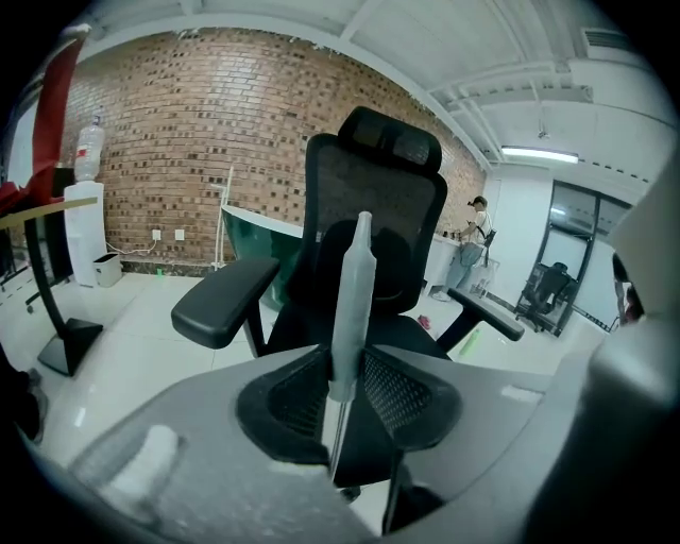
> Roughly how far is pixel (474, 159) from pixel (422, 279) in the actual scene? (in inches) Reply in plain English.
Just about 123.3 in.
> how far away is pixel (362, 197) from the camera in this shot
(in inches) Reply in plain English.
Depth: 18.6 in.
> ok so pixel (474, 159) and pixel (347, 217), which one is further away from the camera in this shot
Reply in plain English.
The farther one is pixel (474, 159).
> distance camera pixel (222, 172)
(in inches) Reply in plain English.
Depth: 38.3 in.
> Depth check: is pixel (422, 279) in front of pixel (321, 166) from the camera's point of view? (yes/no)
No
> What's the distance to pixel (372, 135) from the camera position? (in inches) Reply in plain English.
Roughly 16.4 in.
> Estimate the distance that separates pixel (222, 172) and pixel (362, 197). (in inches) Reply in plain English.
~48.8 in
